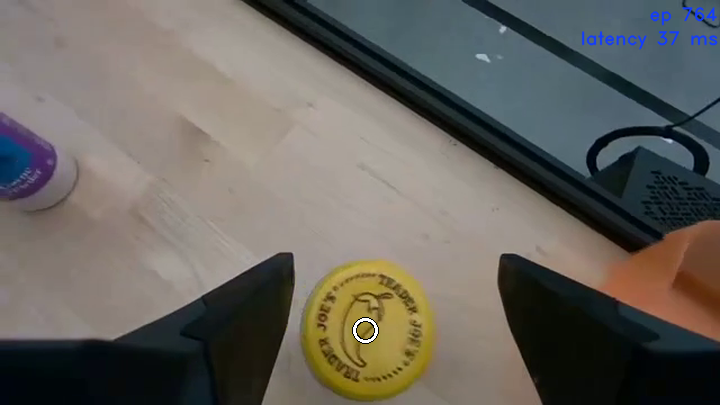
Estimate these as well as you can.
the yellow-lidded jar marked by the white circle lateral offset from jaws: Left by 1.0 centimeters.
